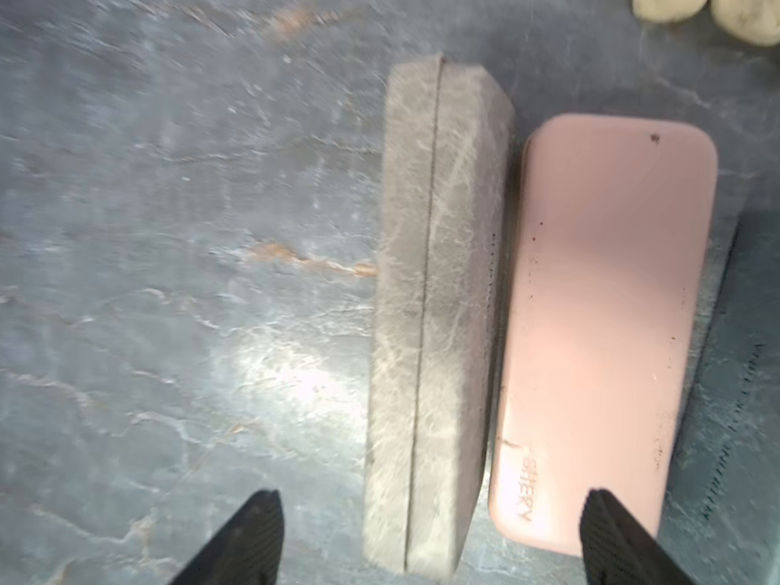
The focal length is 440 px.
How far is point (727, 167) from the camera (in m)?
0.186
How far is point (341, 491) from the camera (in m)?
0.222
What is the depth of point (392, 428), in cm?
14.4
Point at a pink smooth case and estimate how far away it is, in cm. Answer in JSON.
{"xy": [618, 187], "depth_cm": 16.1}
